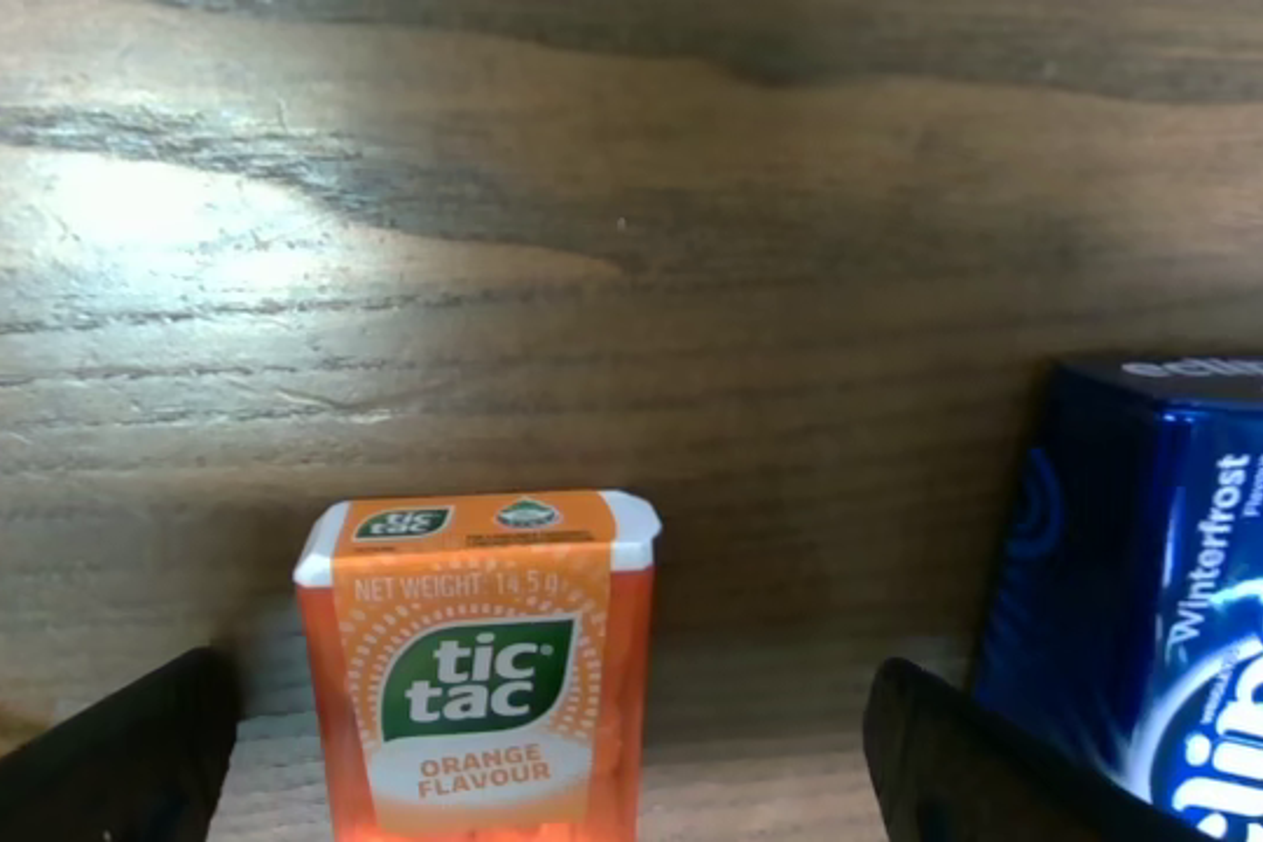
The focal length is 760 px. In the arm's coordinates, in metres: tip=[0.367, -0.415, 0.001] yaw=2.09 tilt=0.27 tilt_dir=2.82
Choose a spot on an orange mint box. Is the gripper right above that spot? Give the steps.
Orange mint box: pixel (482, 681)
Spot straight below the gripper: (535, 703)
Error right in the picture: about -0.007 m
Error up in the picture: about 0.011 m
Picture right, in the arm's axes = (cos(yaw), sin(yaw)) = (cos(2.09), sin(2.09)) = (-0.496, 0.868)
Picture up, in the arm's axes = (-sin(yaw), cos(yaw)) = (-0.868, -0.496)
Move = error right * picture right + error up * picture up = -0.007 * (-0.496, 0.868) + 0.011 * (-0.868, -0.496) = (-0.006, -0.012) m
Goal = tip + move = (0.367, -0.415) + (-0.006, -0.012) = (0.361, -0.427) m
Length of the move = sqrt((-0.006)^2 + (-0.012)^2) = 0.013 m
Lined up (within 0.02 m)? 0.013 < 0.02, so yes
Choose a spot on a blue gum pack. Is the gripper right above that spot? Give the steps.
Blue gum pack: pixel (1182, 611)
Spot straight below the gripper: (535, 703)
Error right in the picture: about 0.066 m
Error up in the picture: about 0.020 m
Picture right, in the arm's axes = (cos(yaw), sin(yaw)) = (cos(2.09), sin(2.09)) = (-0.496, 0.868)
Picture up, in the arm's axes = (-sin(yaw), cos(yaw)) = (-0.868, -0.496)
Move = error right * picture right + error up * picture up = 0.066 * (-0.496, 0.868) + 0.020 * (-0.868, -0.496) = (-0.050, 0.047) m
Goal = tip + move = (0.367, -0.415) + (-0.050, 0.047) = (0.317, -0.368) m
Length of the move = sqrt((-0.050)^2 + 0.047^2) = 0.069 m
Lined up (within 0.02 m)? 0.069 >= 0.02, so no
